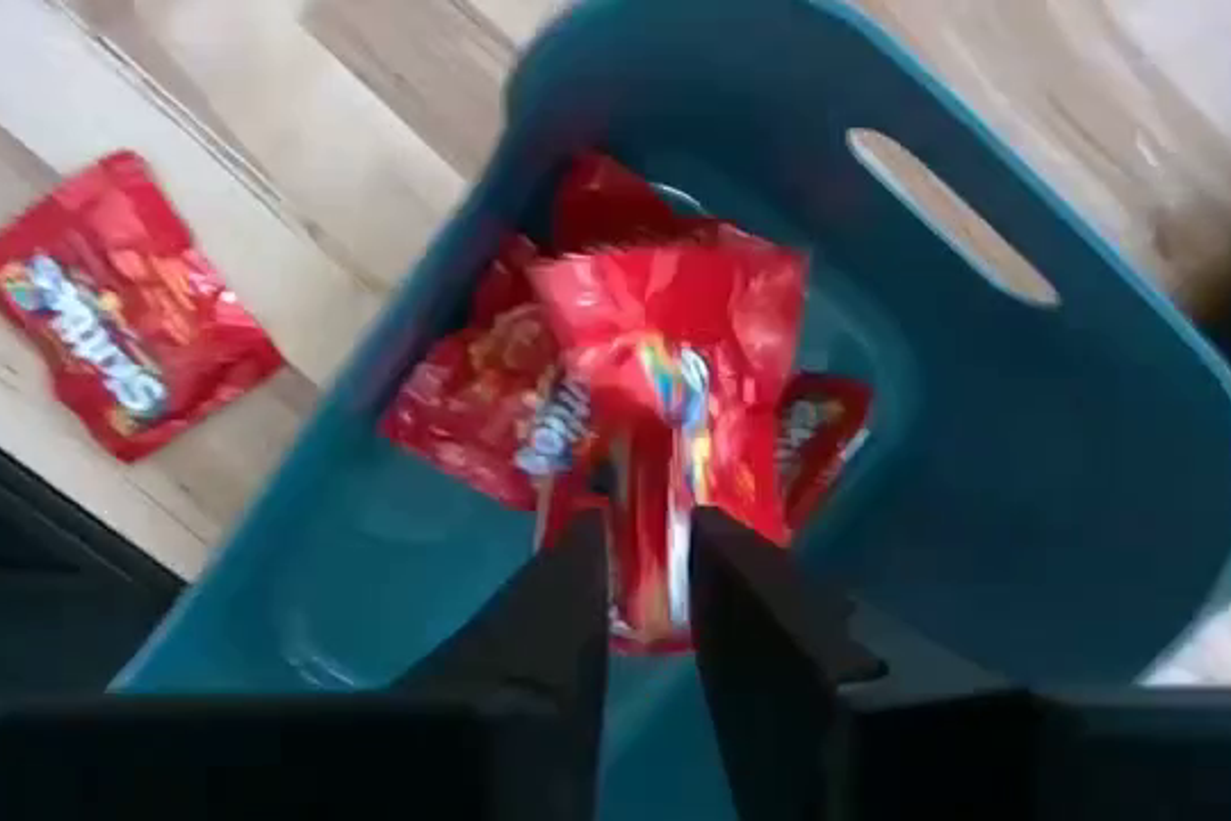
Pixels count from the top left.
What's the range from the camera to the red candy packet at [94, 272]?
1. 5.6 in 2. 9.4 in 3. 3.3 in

2. 9.4 in

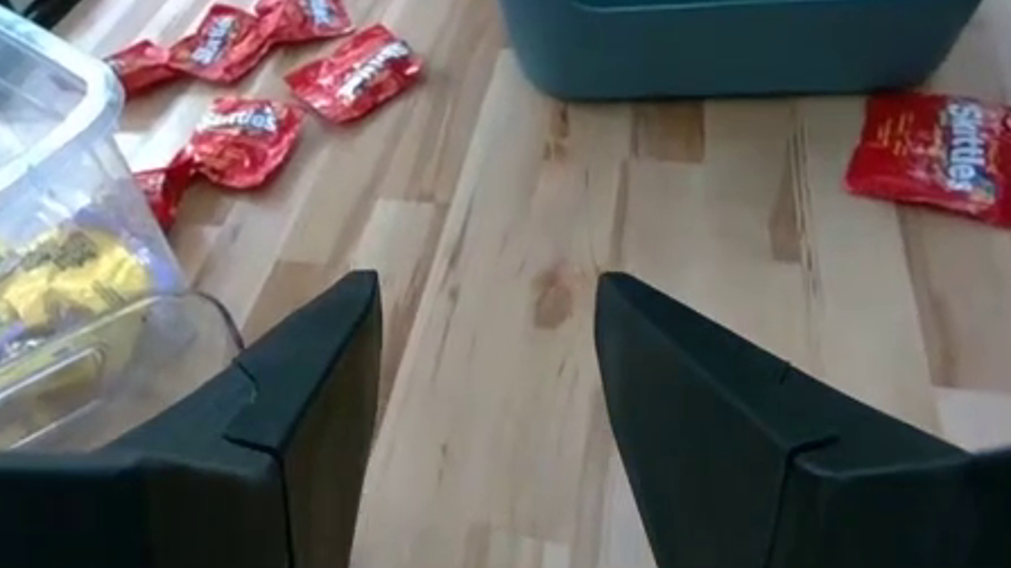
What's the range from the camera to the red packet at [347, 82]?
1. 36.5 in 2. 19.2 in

2. 19.2 in

